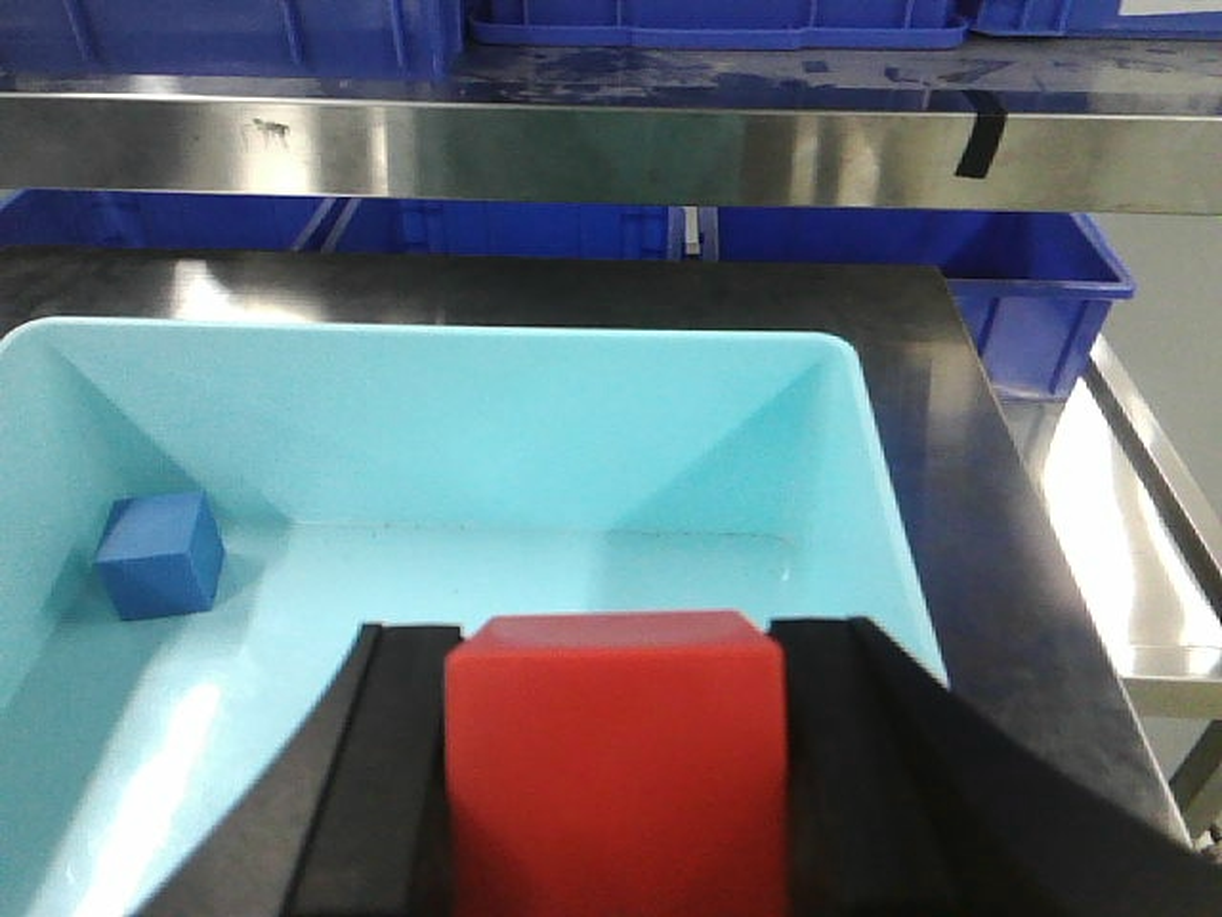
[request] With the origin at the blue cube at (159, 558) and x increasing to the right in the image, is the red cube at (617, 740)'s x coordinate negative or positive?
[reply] positive
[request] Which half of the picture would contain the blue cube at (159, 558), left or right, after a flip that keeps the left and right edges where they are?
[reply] left
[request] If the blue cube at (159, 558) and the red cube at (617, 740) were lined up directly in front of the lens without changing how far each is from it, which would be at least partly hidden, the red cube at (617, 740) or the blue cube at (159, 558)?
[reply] the blue cube
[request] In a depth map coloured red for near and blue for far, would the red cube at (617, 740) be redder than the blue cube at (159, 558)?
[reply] yes
